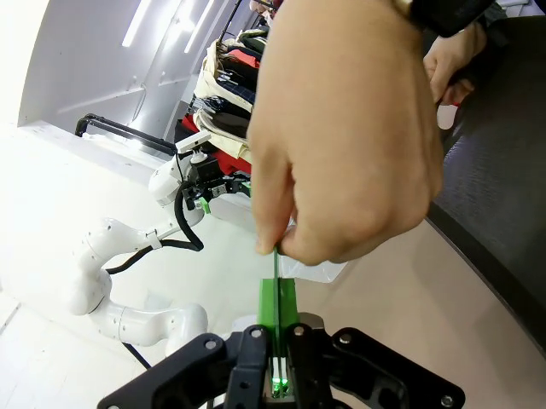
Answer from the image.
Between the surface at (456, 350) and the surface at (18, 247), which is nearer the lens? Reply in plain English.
The surface at (456, 350), I think.
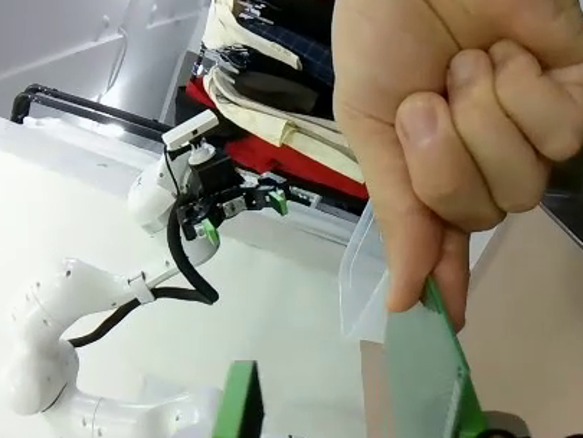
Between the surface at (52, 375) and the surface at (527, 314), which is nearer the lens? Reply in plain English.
The surface at (527, 314), I think.
